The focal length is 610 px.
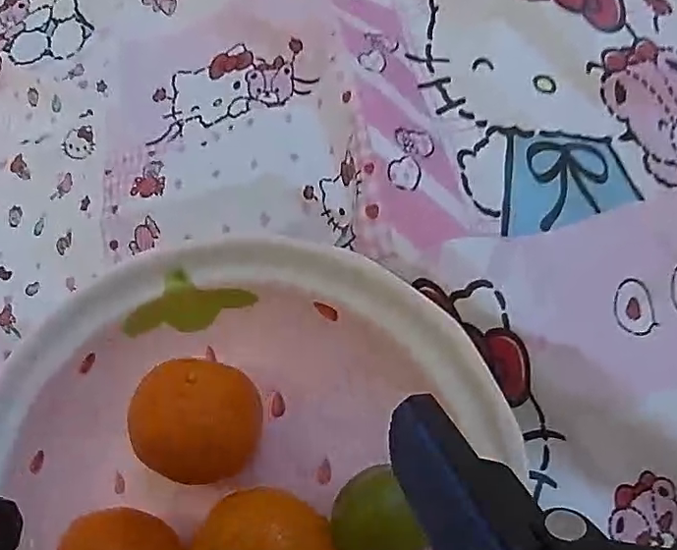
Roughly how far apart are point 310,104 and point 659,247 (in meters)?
0.140

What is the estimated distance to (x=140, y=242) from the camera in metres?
0.221

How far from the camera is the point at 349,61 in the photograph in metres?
0.232

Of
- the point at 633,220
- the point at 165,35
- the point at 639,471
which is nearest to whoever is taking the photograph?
the point at 639,471

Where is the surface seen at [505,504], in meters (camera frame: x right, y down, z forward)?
(0.027, 0.035, 0.087)

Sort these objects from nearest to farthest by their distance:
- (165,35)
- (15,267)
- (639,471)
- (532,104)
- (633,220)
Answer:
(639,471), (633,220), (532,104), (15,267), (165,35)

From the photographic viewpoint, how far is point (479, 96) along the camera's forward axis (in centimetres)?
21.2

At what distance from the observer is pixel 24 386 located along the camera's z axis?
0.204 meters

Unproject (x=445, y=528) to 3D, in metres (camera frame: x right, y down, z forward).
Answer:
(0.020, 0.041, 0.094)

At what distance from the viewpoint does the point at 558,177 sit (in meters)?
0.192

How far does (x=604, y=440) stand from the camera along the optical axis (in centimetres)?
16.3

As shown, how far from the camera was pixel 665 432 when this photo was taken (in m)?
0.154

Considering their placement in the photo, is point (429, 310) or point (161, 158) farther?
point (161, 158)

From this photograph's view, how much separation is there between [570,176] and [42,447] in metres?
0.213

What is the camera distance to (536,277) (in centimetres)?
17.9

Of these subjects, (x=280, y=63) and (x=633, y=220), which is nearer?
(x=633, y=220)

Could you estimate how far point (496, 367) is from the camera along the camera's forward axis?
0.577ft

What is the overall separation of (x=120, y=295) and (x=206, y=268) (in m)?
0.035

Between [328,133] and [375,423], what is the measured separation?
0.106 metres

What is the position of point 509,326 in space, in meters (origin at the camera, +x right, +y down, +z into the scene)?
(0.050, 0.015, 0.171)

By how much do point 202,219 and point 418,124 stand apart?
3.38 inches

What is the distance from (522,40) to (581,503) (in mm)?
162
